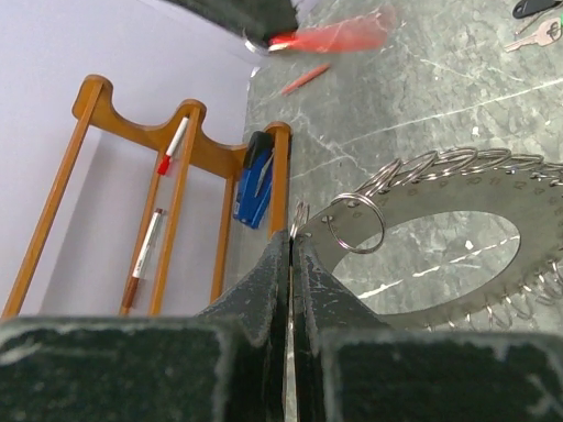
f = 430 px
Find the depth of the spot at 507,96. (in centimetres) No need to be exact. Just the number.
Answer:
38
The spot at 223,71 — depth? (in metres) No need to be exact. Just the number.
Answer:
0.97
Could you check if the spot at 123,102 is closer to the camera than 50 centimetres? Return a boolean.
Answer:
false
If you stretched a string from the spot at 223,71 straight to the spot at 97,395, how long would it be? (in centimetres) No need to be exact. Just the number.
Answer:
100
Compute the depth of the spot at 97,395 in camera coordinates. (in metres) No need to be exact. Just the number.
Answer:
0.03
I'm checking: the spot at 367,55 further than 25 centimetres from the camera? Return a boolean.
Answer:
true
